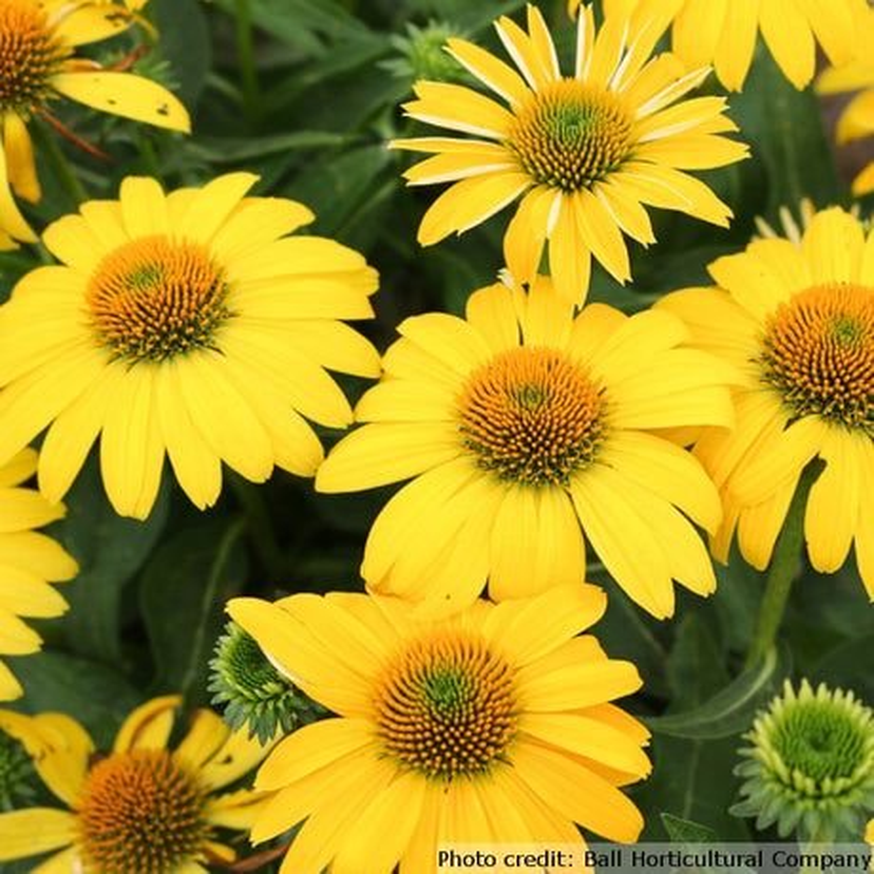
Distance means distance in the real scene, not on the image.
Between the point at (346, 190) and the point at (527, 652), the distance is 0.156 m.
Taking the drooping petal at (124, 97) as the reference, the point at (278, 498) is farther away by 0.087 m.
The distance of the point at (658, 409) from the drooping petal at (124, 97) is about 0.140 m.
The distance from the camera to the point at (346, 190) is 0.460 m.
